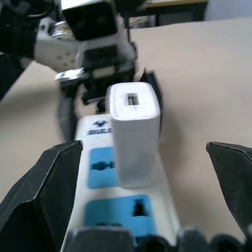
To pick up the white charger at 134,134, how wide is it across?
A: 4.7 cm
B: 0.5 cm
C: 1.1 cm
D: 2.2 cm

D: 2.2 cm

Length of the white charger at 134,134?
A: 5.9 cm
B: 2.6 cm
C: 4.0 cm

A: 5.9 cm

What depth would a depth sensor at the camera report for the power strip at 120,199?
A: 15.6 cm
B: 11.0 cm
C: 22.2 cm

B: 11.0 cm

